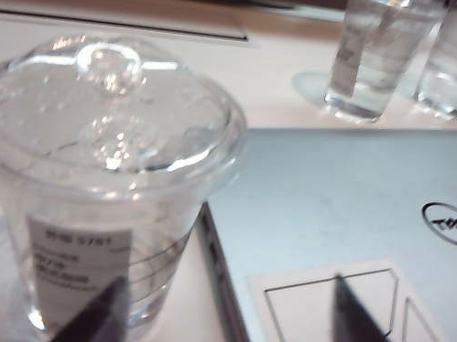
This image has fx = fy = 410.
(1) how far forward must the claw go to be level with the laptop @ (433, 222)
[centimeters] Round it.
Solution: 16 cm.
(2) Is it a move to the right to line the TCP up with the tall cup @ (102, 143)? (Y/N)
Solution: N.
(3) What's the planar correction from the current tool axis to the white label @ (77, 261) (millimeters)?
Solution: 52 mm left / 23 mm down.
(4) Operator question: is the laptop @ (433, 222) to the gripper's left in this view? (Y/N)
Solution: N.
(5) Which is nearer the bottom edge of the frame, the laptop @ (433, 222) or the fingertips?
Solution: The fingertips.
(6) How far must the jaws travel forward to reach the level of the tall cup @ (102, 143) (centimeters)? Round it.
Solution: 4 cm.
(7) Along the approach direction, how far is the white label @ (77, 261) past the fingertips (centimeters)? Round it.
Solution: 3 cm.
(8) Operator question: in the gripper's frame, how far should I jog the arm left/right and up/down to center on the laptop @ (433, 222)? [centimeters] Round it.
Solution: 12 cm right / 12 cm down.
